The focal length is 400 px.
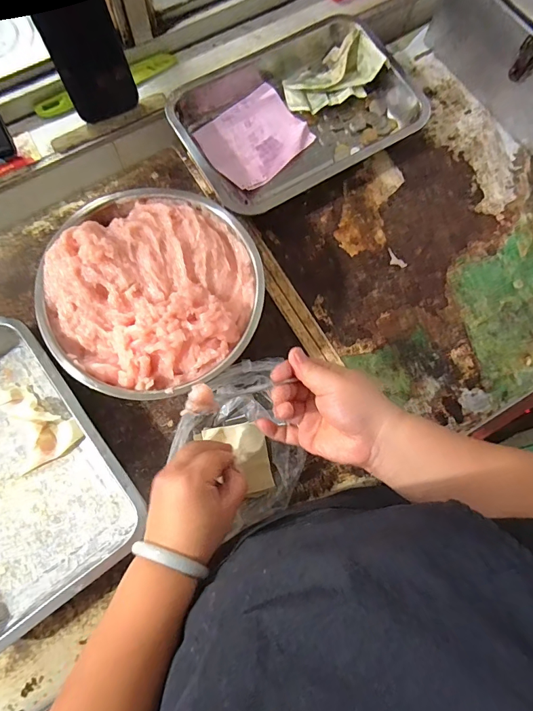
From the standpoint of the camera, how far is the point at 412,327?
20.33 inches

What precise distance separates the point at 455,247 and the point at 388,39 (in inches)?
14.70

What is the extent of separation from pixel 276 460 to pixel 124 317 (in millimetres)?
230

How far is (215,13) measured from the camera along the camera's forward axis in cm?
57.0

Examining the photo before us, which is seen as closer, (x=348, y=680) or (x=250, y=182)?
(x=348, y=680)

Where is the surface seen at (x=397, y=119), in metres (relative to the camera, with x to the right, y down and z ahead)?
(0.185, -0.331, 0.583)

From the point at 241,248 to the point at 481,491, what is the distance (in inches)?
12.95

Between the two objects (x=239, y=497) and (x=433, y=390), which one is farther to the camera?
(x=433, y=390)

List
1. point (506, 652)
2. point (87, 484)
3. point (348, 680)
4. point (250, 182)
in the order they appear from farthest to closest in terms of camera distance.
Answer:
point (250, 182), point (87, 484), point (348, 680), point (506, 652)

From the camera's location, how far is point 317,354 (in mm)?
500

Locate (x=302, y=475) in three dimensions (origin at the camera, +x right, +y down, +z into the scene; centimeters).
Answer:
(4.3, 14.3, 46.6)

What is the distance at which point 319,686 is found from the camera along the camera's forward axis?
0.18 meters

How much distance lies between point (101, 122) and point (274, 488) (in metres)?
0.51

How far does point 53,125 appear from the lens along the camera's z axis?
1.736ft

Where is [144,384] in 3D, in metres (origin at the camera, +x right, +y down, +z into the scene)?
(-0.124, 0.030, 0.400)

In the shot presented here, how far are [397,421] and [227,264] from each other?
0.798 feet

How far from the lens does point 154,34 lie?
1.769ft

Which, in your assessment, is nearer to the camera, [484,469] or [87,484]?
[484,469]

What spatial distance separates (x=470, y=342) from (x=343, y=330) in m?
0.16

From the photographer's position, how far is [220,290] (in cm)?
43.9

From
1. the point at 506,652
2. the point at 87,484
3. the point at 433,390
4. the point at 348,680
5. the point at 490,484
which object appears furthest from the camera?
the point at 433,390

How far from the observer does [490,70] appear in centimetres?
57.0

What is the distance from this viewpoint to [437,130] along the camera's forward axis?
1.951 ft
